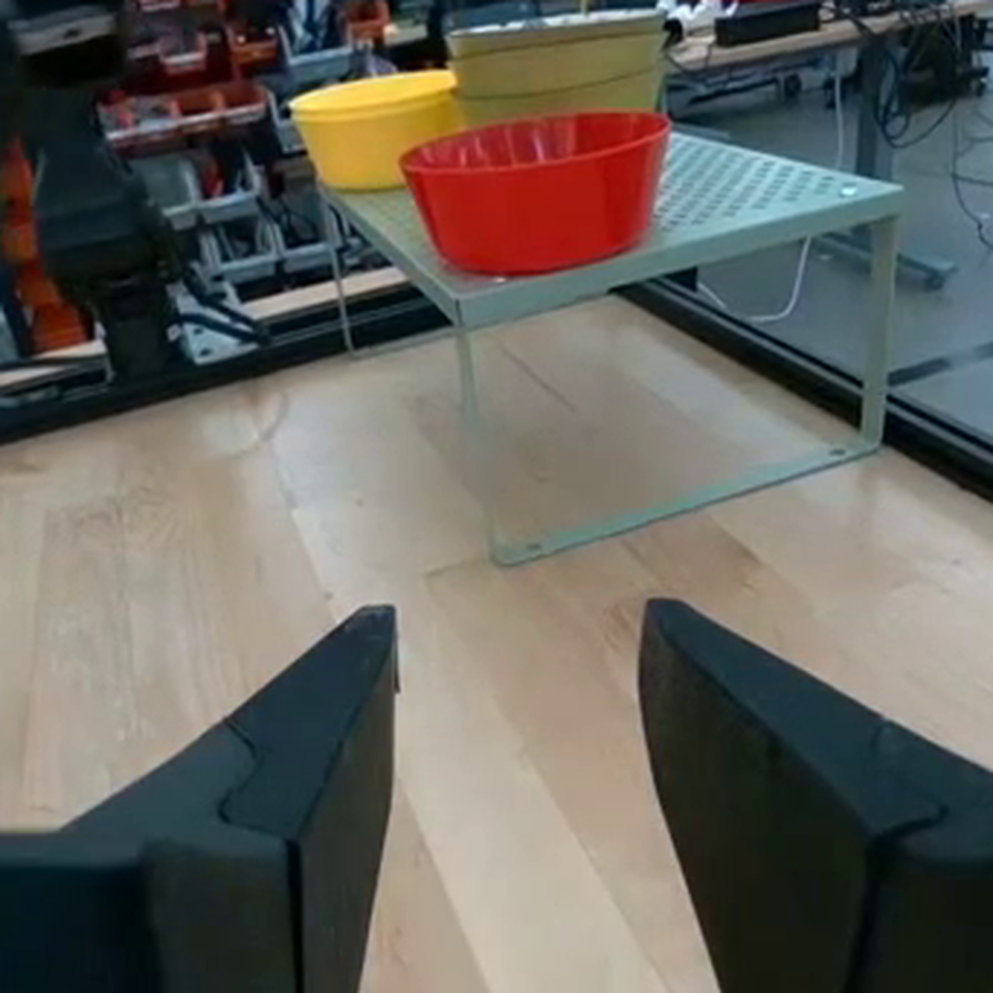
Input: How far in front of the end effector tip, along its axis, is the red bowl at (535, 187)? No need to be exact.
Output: about 291 mm
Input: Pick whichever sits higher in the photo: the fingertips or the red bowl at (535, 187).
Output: the red bowl at (535, 187)
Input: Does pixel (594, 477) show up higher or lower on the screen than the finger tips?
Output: higher
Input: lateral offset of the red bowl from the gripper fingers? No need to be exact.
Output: 35 mm to the right
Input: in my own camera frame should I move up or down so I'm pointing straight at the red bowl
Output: up
